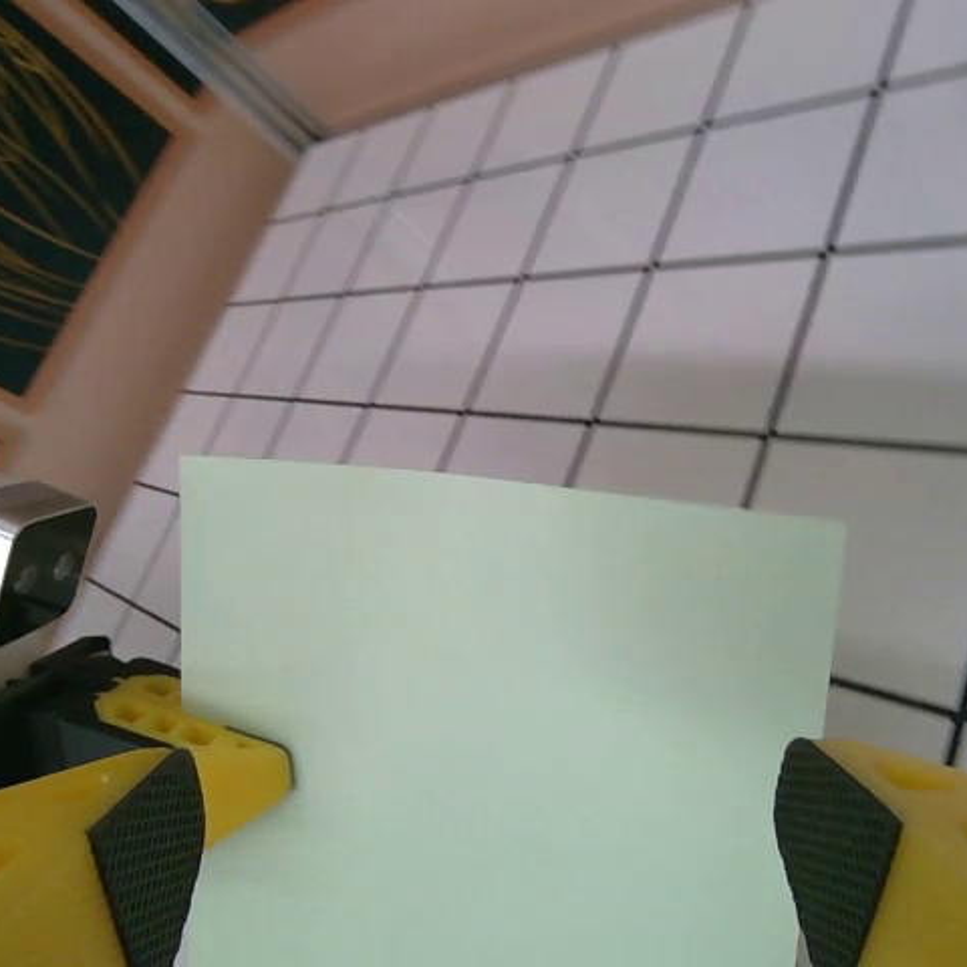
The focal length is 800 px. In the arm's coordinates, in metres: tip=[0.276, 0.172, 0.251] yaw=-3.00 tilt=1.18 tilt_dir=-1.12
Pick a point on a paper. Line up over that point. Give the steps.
Paper: pixel (536, 694)
Where the gripper would land: (936, 946)
Offset right in the image ≈ -0.051 m
Offset up in the image ≈ 0.051 m
Image right, in the arm's axes = (cos(yaw), sin(yaw)) = (cos(-3.00), sin(-3.00)) = (-0.990, -0.141)
Image up, in the arm's axes = (-sin(yaw), cos(yaw)) = (0.141, -0.990)
Move = offset right × image right + offset up × image up = -0.051 × (-0.990, -0.141) + 0.051 × (0.141, -0.990) = (0.058, -0.043) m
Goal = tip + move = (0.276, 0.172) + (0.058, -0.043) = (0.334, 0.129) m
Distance to move = √(0.058² + (-0.043)²) = 0.072 m
Lined up to begin with (within 0.02 m)? 0.072 ≥ 0.02, so no
